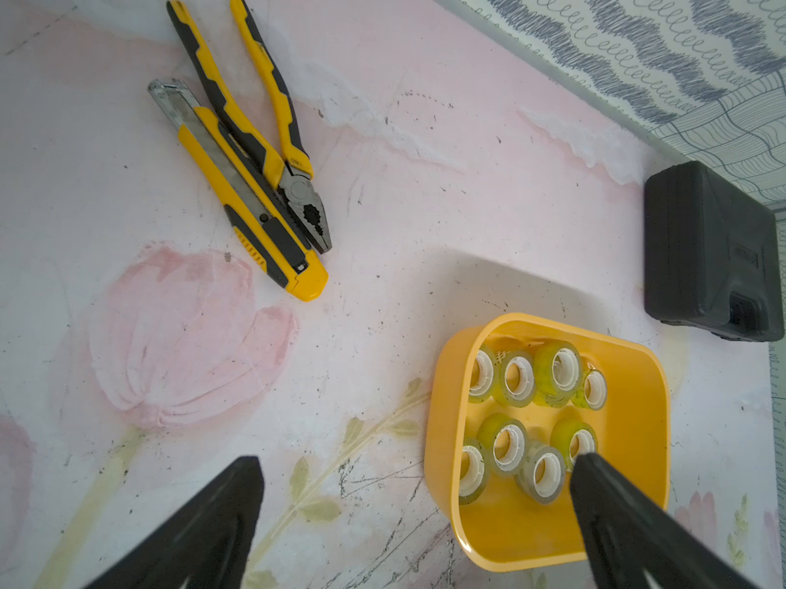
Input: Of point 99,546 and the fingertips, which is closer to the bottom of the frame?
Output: point 99,546
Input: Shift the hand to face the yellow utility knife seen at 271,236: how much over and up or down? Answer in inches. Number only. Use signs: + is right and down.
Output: [-3.8, -0.7]
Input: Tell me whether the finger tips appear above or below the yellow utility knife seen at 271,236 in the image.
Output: below
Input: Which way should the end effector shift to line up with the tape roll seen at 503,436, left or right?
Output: right
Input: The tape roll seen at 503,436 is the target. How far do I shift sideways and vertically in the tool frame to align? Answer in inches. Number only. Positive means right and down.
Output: [3.2, 6.6]
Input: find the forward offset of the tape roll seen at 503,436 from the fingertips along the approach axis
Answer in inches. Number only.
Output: 6.1
